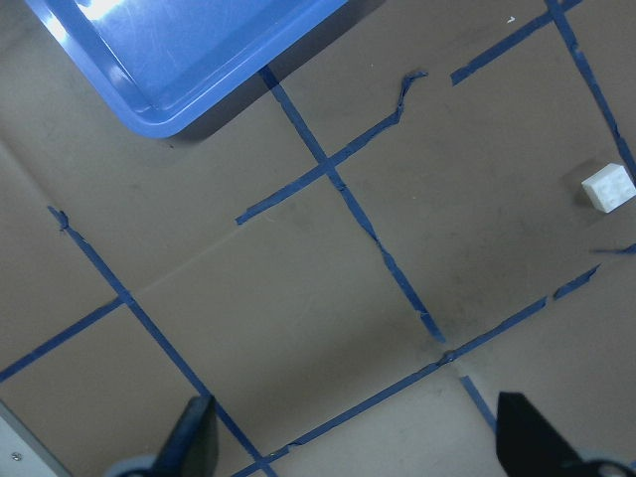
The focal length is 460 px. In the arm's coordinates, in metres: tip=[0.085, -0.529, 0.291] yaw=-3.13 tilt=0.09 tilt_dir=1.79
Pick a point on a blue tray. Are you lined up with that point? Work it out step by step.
Blue tray: at (162, 60)
Going straight down, the gripper lands at: (327, 237)
Error right in the image ≈ -0.143 m
Error up in the image ≈ 0.165 m
Image right, in the arm's axes = (cos(yaw), sin(yaw)) = (cos(-3.13), sin(-3.13)) = (-1.000, -0.012)
Image up, in the arm's axes = (-sin(yaw), cos(yaw)) = (0.012, -1.000)
Move = error right × image right + error up × image up = -0.143 × (-1.000, -0.012) + 0.165 × (0.012, -1.000) = (0.145, -0.163) m
Target = tip + move = (0.085, -0.529) + (0.145, -0.163) = (0.230, -0.692) m
Length of the move = √(0.145² + (-0.163)²) = 0.218 m
Lined up (within 0.02 m)? 0.218 ≥ 0.02, so no
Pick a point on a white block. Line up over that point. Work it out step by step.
White block: at (610, 188)
Going straight down, the gripper lands at: (327, 237)
Error right in the image ≈ 0.256 m
Error up in the image ≈ 0.045 m
Image right, in the arm's axes = (cos(yaw), sin(yaw)) = (cos(-3.13), sin(-3.13)) = (-1.000, -0.012)
Image up, in the arm's axes = (-sin(yaw), cos(yaw)) = (0.012, -1.000)
Move = error right × image right + error up × image up = 0.256 × (-1.000, -0.012) + 0.045 × (0.012, -1.000) = (-0.255, -0.048) m
Target = tip + move = (0.085, -0.529) + (-0.255, -0.048) = (-0.170, -0.577) m
Length of the move = √((-0.255)² + (-0.048)²) = 0.259 m
Lined up already (within 0.02 m)? 0.259 ≥ 0.02, so no
